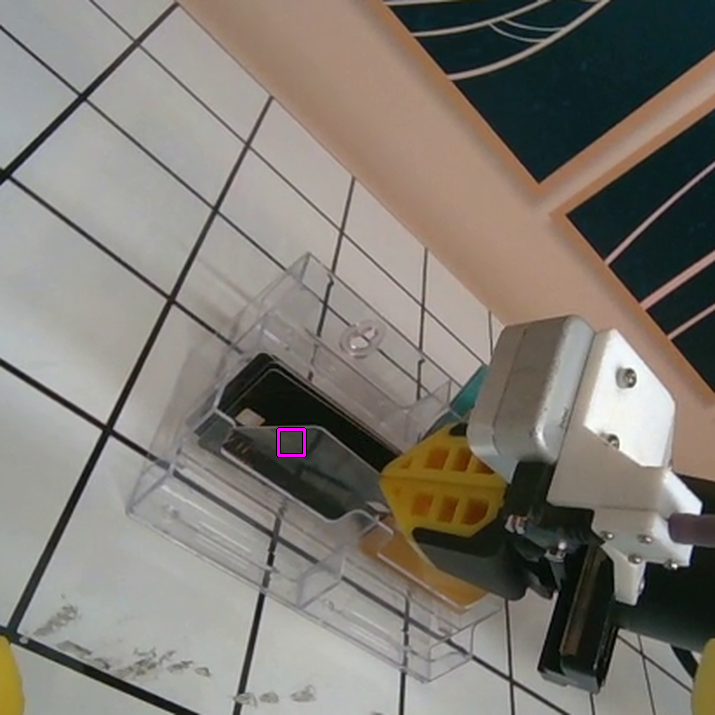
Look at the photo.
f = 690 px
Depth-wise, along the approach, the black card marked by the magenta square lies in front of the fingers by 8 inches.
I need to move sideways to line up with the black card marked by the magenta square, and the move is 1 inch left.
